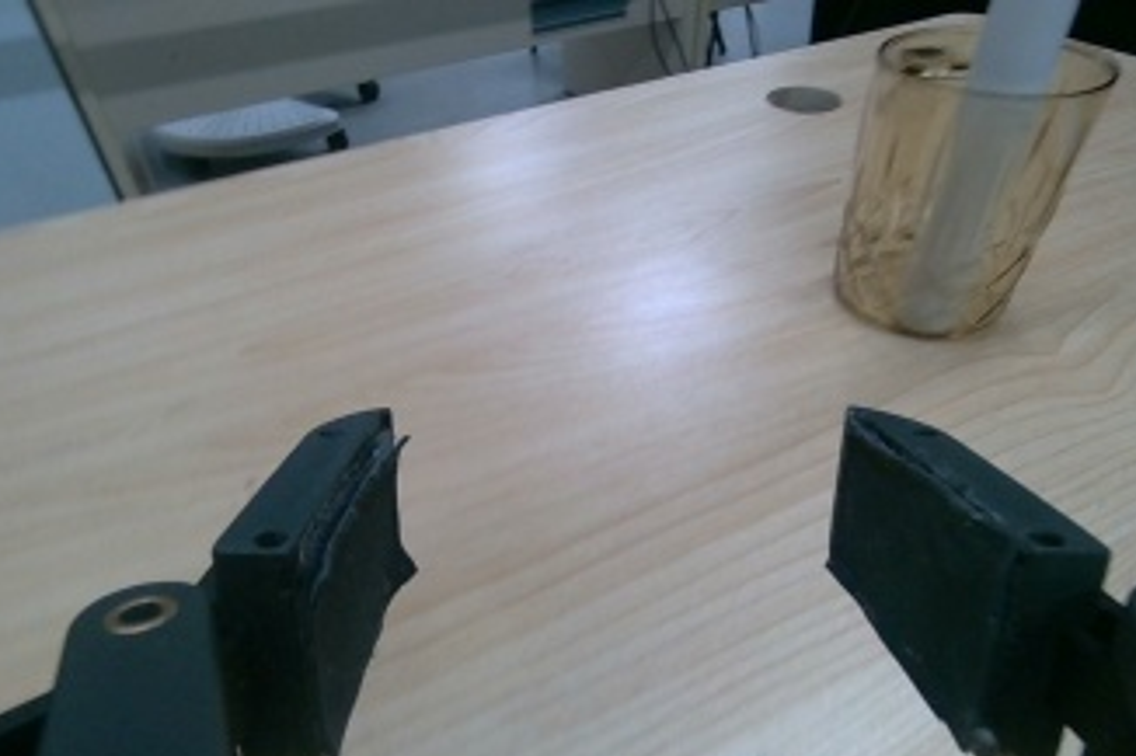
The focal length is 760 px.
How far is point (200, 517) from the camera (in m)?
0.259
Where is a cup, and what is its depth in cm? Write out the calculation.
Pixel: (963, 151)
Edges: (857, 155), (1056, 204)
Size in the image = √((1056 − 857)² + (204 − 155)²) = 205 px
Real size ≈ 7.2 cm
Depth = focal length × real size / size in the image = 760 × 7.2 / 205 = 26.7 cm
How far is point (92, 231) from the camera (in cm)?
41.4
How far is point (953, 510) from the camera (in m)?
0.077
